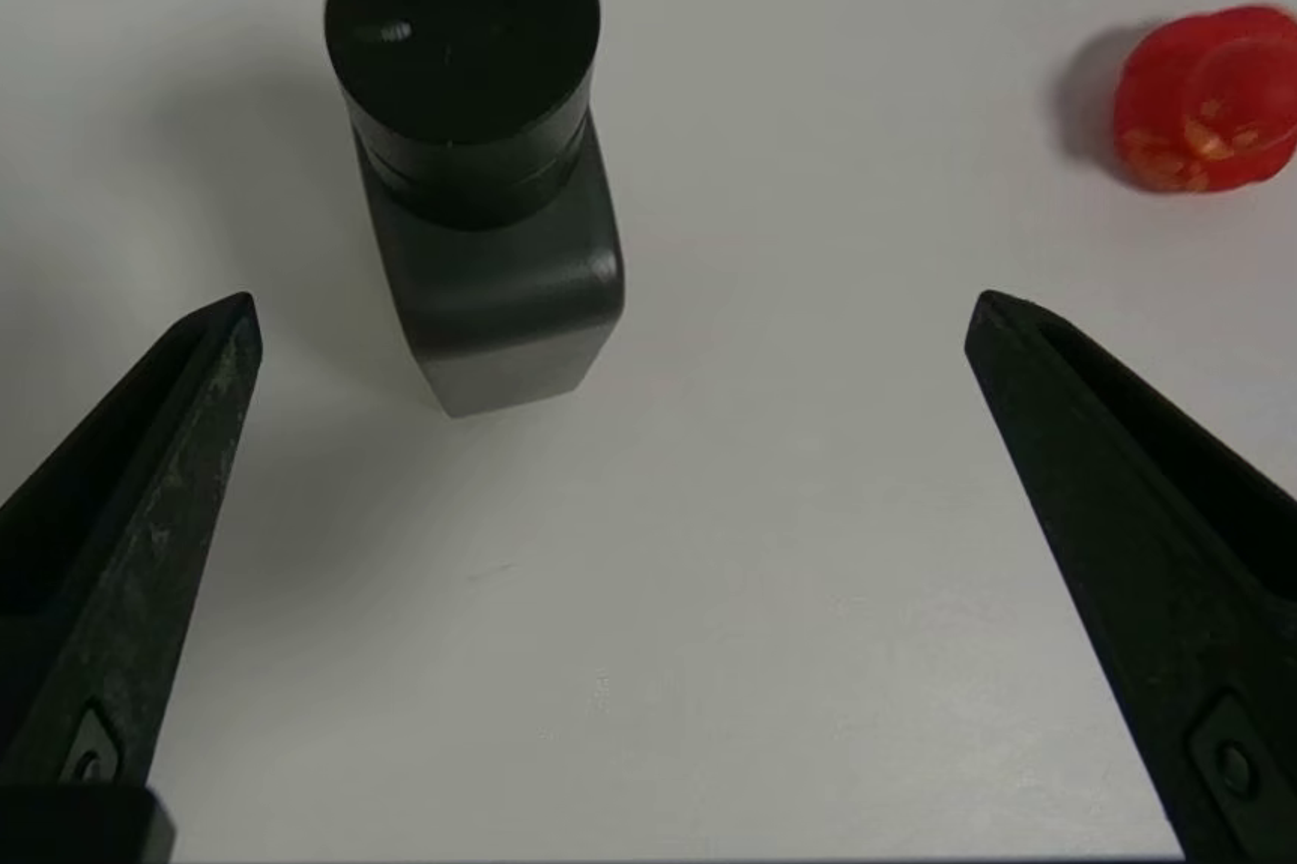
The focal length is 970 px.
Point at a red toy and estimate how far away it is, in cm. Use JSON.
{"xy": [1215, 84], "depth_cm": 22.6}
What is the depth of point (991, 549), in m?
0.246
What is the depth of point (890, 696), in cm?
24.1
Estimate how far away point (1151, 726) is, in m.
0.087
